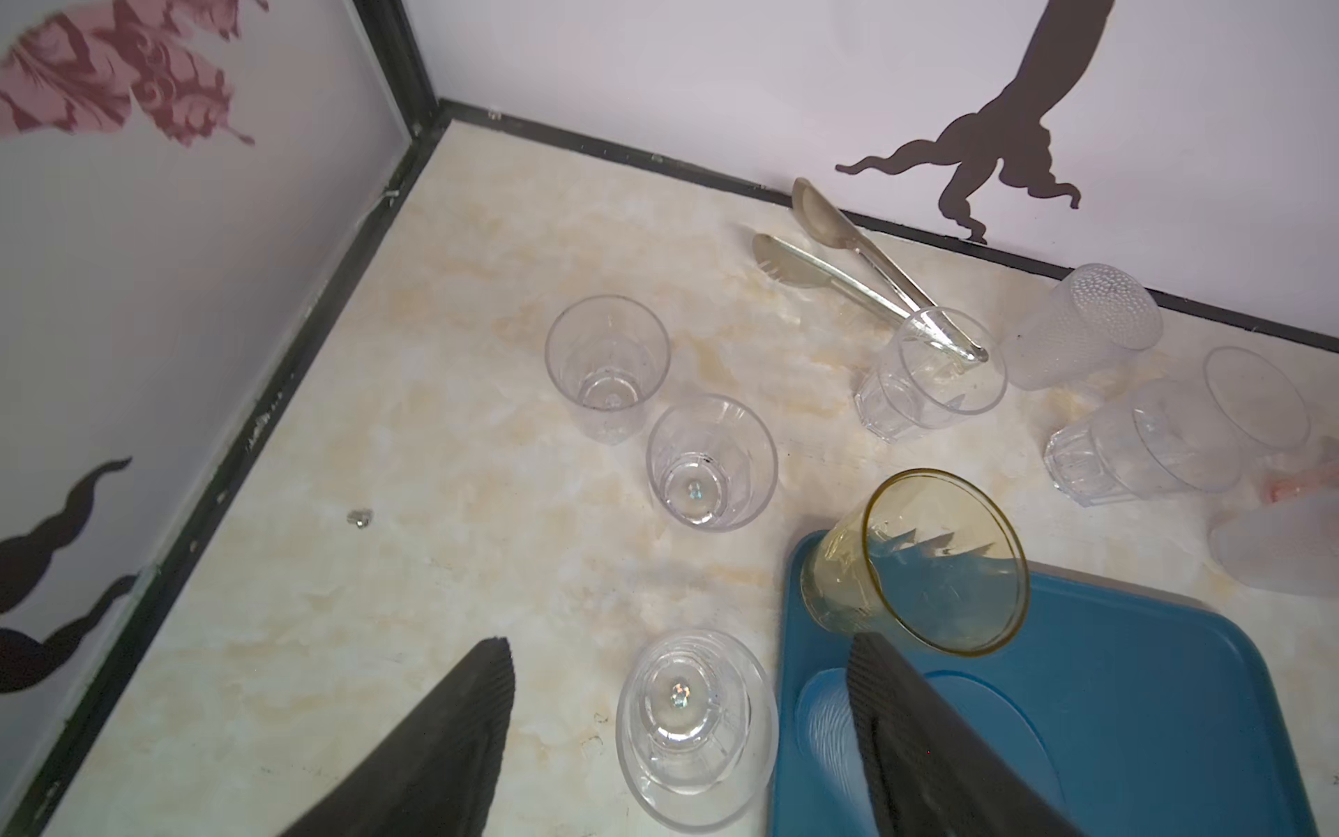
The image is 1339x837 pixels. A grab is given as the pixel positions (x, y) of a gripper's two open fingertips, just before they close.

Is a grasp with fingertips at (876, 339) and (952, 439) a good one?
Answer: Yes

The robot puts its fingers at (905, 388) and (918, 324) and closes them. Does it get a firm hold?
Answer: No

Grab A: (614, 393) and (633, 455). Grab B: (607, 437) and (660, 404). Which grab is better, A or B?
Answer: A

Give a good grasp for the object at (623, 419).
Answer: [[609, 387], [628, 464]]

